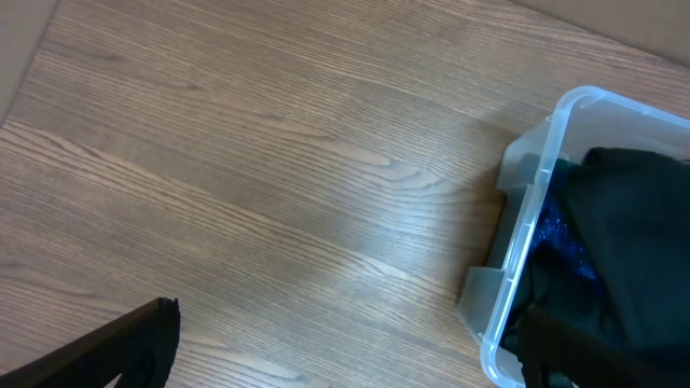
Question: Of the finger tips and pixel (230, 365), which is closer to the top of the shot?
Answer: The finger tips

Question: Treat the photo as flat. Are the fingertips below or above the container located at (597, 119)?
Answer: Below

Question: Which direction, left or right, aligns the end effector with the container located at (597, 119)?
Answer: Right

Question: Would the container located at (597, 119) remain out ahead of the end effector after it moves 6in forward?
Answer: Yes

